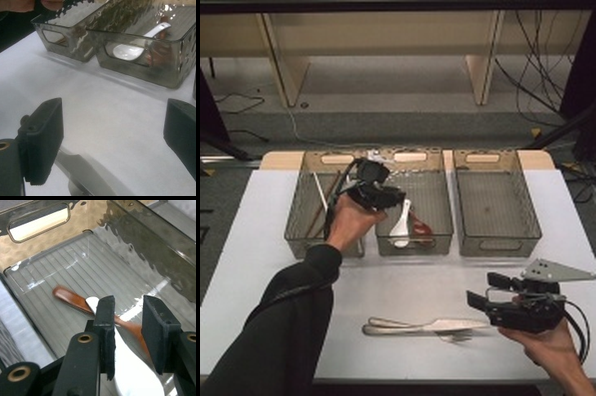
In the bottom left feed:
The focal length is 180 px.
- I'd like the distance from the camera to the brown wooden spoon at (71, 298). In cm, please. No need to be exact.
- Roughly 22 centimetres
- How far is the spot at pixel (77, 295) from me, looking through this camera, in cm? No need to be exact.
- Roughly 23 centimetres
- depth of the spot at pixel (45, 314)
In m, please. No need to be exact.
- Roughly 0.22 metres
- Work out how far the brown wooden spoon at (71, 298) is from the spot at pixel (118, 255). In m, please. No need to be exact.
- Roughly 0.10 metres
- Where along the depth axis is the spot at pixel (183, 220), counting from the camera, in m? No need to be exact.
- Roughly 0.32 metres
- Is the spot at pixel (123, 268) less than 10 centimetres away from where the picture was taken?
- No
